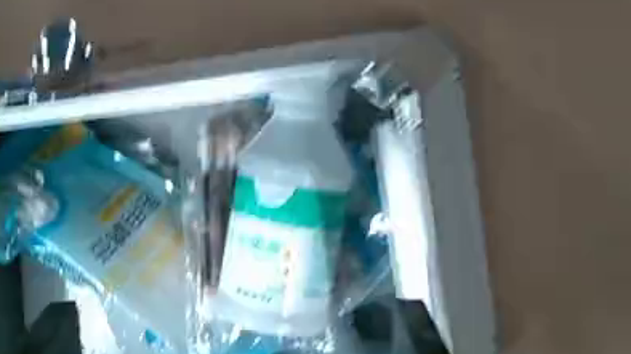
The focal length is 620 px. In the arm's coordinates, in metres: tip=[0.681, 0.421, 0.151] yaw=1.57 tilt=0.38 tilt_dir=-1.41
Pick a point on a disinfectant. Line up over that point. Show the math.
Disinfectant: pixel (281, 234)
Going straight down, the gripper lands at: (330, 212)
Error right in the picture ≈ -0.016 m
Error up in the picture ≈ -0.007 m
Picture right, in the arm's axes = (cos(yaw), sin(yaw)) = (cos(1.57), sin(1.57)) = (0.001, 1.000)
Picture up, in the arm's axes = (-sin(yaw), cos(yaw)) = (-1.000, 0.001)
Move = error right × picture right + error up × picture up = -0.016 × (0.001, 1.000) + (-0.007) × (-1.000, 0.001) = (0.007, -0.016) m
New position = tip + move = (0.681, 0.421) + (0.007, -0.016) = (0.688, 0.405) m
Distance to move = √(0.007² + (-0.016)²) = 0.017 m
Lined up before moving (within 0.02 m)? 0.017 < 0.02, so yes
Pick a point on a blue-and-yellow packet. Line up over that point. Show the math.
Blue-and-yellow packet: pixel (88, 218)
Going straight down, the gripper lands at: (330, 212)
Error right in the picture ≈ -0.123 m
Error up in the picture ≈ -0.026 m
Picture right, in the arm's axes = (cos(yaw), sin(yaw)) = (cos(1.57), sin(1.57)) = (0.001, 1.000)
Picture up, in the arm's axes = (-sin(yaw), cos(yaw)) = (-1.000, 0.001)
Move = error right × picture right + error up × picture up = -0.123 × (0.001, 1.000) + (-0.026) × (-1.000, 0.001) = (0.026, -0.123) m
New position = tip + move = (0.681, 0.421) + (0.026, -0.123) = (0.707, 0.298) m
Distance to move = √(0.026² + (-0.123)²) = 0.126 m
Lined up before moving (within 0.02 m)? 0.126 ≥ 0.02, so no
